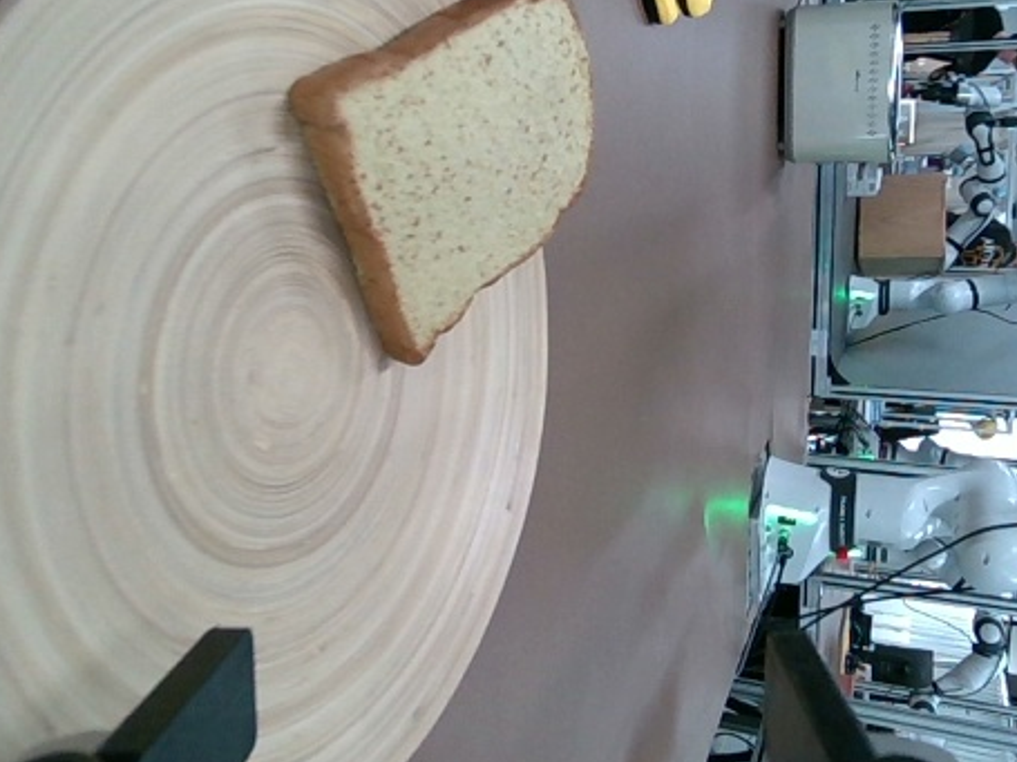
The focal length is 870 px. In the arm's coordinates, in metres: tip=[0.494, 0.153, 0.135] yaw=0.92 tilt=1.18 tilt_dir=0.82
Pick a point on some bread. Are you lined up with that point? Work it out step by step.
Bread: pixel (450, 135)
Going straight down, the gripper lands at: (68, 553)
Offset right in the picture: about 0.150 m
Offset up in the picture: about 0.103 m
Picture right, in the arm's axes = (cos(yaw), sin(yaw)) = (cos(0.92), sin(0.92)) = (0.606, 0.796)
Picture up, in the arm's axes = (-sin(yaw), cos(yaw)) = (-0.796, 0.606)
Move = offset right * picture right + offset up * picture up = 0.150 * (0.606, 0.796) + 0.103 * (-0.796, 0.606) = (0.009, 0.182) m
Goal = tip + move = (0.494, 0.153) + (0.009, 0.182) = (0.503, 0.335) m
Length of the move = sqrt(0.009^2 + 0.182^2) = 0.182 m
Lined up (within 0.02 m)? 0.182 >= 0.02, so no
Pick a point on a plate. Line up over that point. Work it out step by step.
Plate: pixel (137, 430)
Going straight down, the gripper lands at: (68, 553)
Offset right in the picture: about 0.029 m
Offset up in the picture: about 0.022 m
Picture right, in the arm's axes = (cos(yaw), sin(yaw)) = (cos(0.92), sin(0.92)) = (0.606, 0.796)
Picture up, in the arm's axes = (-sin(yaw), cos(yaw)) = (-0.796, 0.606)
Move = offset right * picture right + offset up * picture up = 0.029 * (0.606, 0.796) + 0.022 * (-0.796, 0.606) = (0.000, 0.036) m
Goal = tip + move = (0.494, 0.153) + (0.000, 0.036) = (0.494, 0.189) m
Length of the move = sqrt(0.000^2 + 0.036^2) = 0.036 m
Lined up before the move (within 0.02 m)? 0.036 >= 0.02, so no
